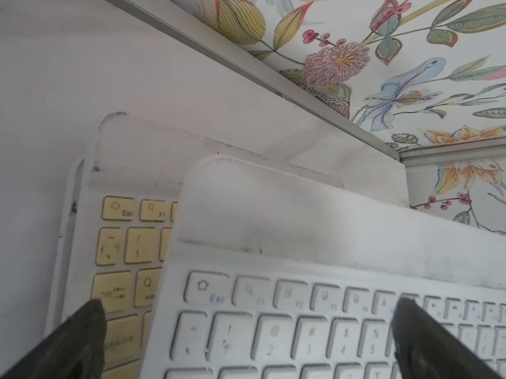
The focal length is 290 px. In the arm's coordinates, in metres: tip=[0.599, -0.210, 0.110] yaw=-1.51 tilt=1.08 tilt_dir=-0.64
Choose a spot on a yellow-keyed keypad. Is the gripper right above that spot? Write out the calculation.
Yellow-keyed keypad: pixel (143, 237)
Going straight down, the gripper lands at: (244, 314)
Offset right in the image ≈ -0.014 m
Offset up in the image ≈ 0.023 m
Image right, in the arm's axes = (cos(yaw), sin(yaw)) = (cos(-1.51), sin(-1.51)) = (0.061, -0.998)
Image up, in the arm's axes = (-sin(yaw), cos(yaw)) = (0.998, 0.061)
Move = offset right × image right + offset up × image up = -0.014 × (0.061, -0.998) + 0.023 × (0.998, 0.061) = (0.022, 0.015) m
Goal = tip + move = (0.599, -0.210) + (0.022, 0.015) = (0.621, -0.195) m
Distance to move = √(0.022² + 0.015²) = 0.027 m
Lined up (within 0.02 m)? 0.027 ≥ 0.02, so no
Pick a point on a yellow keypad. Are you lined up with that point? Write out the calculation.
Yellow keypad: pixel (111, 284)
Going straight down, the gripper lands at: (244, 314)
Offset right in the image ≈ -0.023 m
Offset up in the image ≈ 0.007 m
Image right, in the arm's axes = (cos(yaw), sin(yaw)) = (cos(-1.51), sin(-1.51)) = (0.061, -0.998)
Image up, in the arm's axes = (-sin(yaw), cos(yaw)) = (0.998, 0.061)
Move = offset right × image right + offset up × image up = -0.023 × (0.061, -0.998) + 0.007 × (0.998, 0.061) = (0.006, 0.023) m
Goal = tip + move = (0.599, -0.210) + (0.006, 0.023) = (0.605, -0.187) m
Distance to move = √(0.006² + 0.023²) = 0.024 m
Lined up (within 0.02 m)? 0.024 ≥ 0.02, so no
